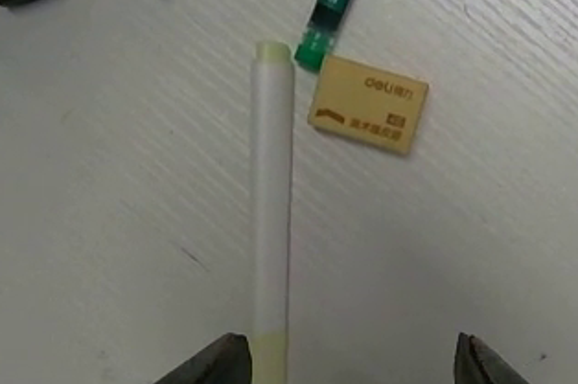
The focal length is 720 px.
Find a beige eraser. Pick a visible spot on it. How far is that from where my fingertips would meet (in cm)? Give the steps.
Where the fingertips would meet: at (351, 352), depth ≈ 14.9 cm
Beige eraser: at (363, 103), depth ≈ 21.7 cm
Forward = object depth − fingertip depth = 21.7 − 14.9 = 6.8 cm
Right of the fingertips ≈ 0.1 cm
Down from the fingertips ≈ -6.7 cm
Distance = √(forward² + right² + down²) = √(6.8² + 0.1² + (-6.7)²) = 9.5 cm
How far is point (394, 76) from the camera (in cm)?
21.6
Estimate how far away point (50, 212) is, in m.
0.248
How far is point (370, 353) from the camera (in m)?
0.247
